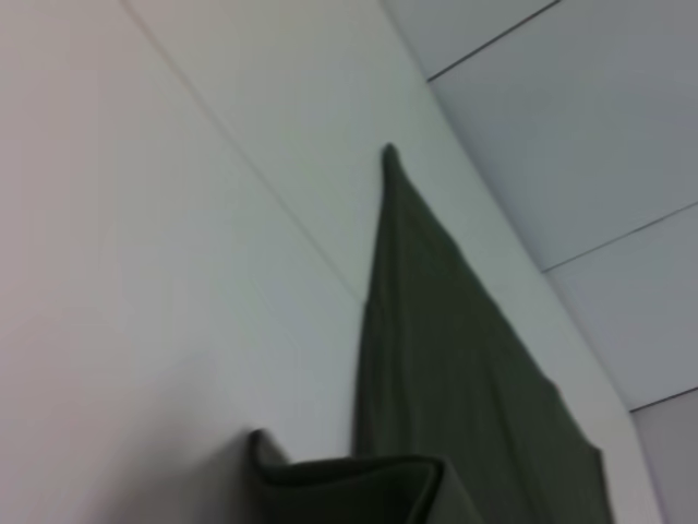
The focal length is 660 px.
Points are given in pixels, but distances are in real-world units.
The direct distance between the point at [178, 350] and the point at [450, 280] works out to 15.3 inches.
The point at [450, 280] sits 24.4 inches from the camera.
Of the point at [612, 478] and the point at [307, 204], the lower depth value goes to the point at [307, 204].
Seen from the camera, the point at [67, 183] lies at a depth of 10.0 inches.
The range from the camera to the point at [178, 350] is 10.6 inches.
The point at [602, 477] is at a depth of 31.2 inches.
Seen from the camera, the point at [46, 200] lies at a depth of 9.6 inches.
